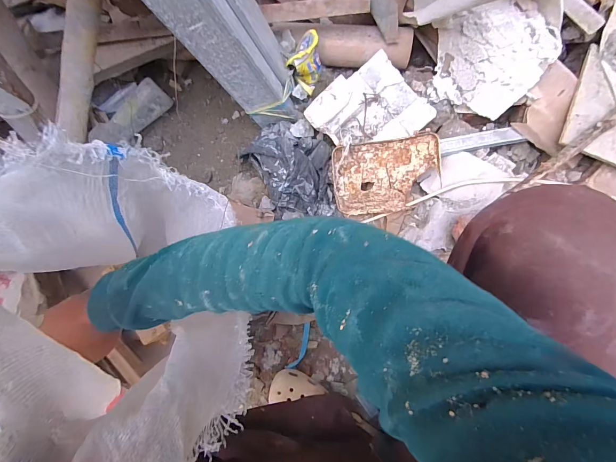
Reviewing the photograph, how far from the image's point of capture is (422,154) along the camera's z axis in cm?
55.5

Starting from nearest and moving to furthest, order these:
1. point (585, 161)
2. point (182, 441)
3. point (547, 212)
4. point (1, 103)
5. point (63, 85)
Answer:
point (547, 212) → point (182, 441) → point (1, 103) → point (63, 85) → point (585, 161)

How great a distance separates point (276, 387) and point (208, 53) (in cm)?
57.8

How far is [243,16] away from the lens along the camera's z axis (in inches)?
17.29

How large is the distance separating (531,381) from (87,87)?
642mm

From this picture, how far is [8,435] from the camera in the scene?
154mm

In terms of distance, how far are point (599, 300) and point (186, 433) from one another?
312mm

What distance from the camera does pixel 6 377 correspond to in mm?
166

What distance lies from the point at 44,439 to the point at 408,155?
0.569 meters

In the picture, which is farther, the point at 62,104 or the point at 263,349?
the point at 263,349

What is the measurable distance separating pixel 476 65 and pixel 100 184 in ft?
2.038

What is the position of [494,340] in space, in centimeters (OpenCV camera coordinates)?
(8.3, 4.9, 13.8)

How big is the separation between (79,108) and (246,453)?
54.6cm

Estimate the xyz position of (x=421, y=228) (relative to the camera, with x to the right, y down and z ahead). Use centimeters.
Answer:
(22.5, -0.5, 61.6)

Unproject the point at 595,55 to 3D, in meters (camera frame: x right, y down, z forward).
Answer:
(0.499, -0.304, 0.538)

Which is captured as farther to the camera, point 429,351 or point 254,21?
point 254,21

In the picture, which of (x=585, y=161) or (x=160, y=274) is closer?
(x=160, y=274)

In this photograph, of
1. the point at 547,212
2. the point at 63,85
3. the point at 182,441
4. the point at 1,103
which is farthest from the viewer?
the point at 63,85

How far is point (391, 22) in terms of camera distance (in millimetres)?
544

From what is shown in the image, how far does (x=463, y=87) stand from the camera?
574mm

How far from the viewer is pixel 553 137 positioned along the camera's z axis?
0.546 m

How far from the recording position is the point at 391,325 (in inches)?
6.39

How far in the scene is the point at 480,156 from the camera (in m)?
0.582
